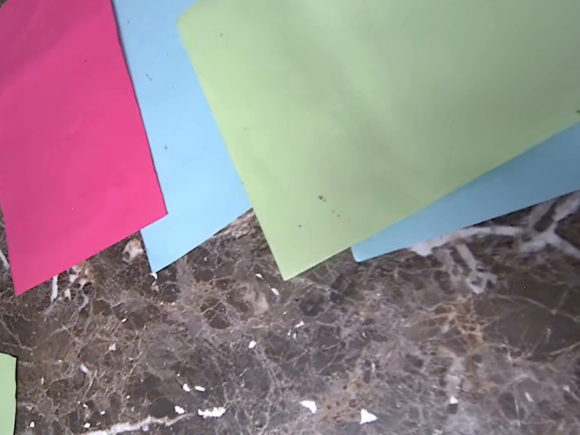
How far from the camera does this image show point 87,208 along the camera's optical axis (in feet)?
0.92

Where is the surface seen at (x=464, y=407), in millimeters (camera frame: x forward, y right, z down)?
(184, 73, 75)

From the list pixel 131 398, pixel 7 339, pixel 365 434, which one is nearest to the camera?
pixel 365 434

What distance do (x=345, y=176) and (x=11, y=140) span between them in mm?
262

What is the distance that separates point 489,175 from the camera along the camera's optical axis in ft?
0.62

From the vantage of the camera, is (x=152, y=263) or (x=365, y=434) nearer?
(x=365, y=434)

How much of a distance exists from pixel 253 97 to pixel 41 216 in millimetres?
179

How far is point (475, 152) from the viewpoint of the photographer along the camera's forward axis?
0.19 m

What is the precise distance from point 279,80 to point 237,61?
3.0 centimetres

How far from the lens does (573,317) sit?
0.17 metres

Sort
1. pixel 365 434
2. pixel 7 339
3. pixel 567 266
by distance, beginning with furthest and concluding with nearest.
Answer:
pixel 7 339
pixel 365 434
pixel 567 266

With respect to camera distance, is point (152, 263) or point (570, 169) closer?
point (570, 169)

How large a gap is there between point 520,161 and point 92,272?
24.7cm

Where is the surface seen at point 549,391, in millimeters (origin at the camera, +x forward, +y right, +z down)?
(174, 101, 64)

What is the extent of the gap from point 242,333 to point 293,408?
4.4cm

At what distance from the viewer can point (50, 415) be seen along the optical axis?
0.28 meters

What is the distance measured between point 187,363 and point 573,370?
183mm

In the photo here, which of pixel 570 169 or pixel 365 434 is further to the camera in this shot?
pixel 365 434

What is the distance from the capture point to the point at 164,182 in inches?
10.07

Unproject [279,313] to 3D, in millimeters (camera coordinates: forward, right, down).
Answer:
(221, -6, 47)

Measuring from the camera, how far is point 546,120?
0.18 m

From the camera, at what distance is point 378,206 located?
20.5cm

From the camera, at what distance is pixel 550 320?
0.17m
